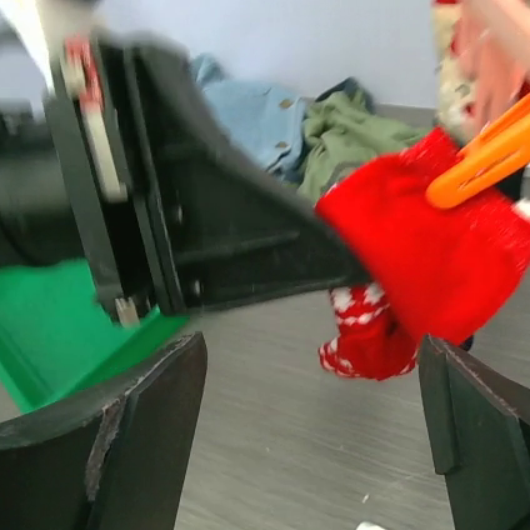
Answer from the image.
Suppose the sock at (444, 256) was the goal and the gripper had been traveling to the left as the camera sees it. Has it overshot or stopped short?
=> Overshot.
Suppose you tipped the photo onto its side so its top edge faced right. Which of the sock at (444, 256) or the orange clip at (508, 145) would sit nearer the left edge?
=> The sock.
Is the strip of image to the left of the orange clip at (508, 145) wider than the strip to its right?
=> Yes.
